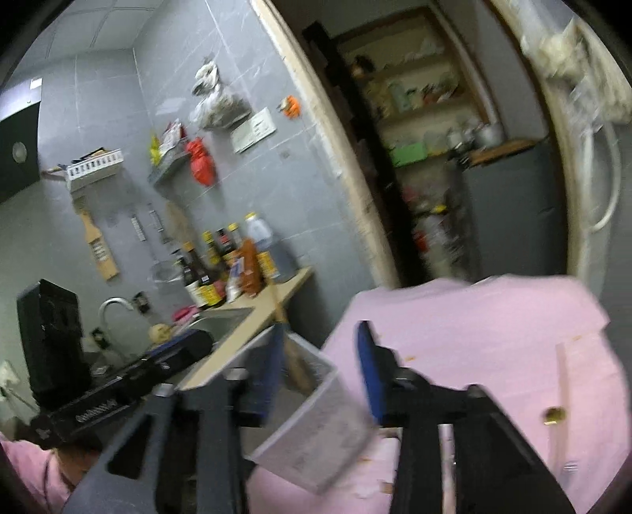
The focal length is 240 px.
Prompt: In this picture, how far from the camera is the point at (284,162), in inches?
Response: 27.5 inches

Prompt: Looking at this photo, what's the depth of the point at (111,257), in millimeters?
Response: 676 millimeters

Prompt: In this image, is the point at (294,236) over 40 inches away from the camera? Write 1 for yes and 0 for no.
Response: 0

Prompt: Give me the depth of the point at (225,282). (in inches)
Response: 34.9 inches

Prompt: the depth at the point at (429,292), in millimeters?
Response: 437 millimeters

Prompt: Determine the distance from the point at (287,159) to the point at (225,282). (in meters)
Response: 0.508 meters

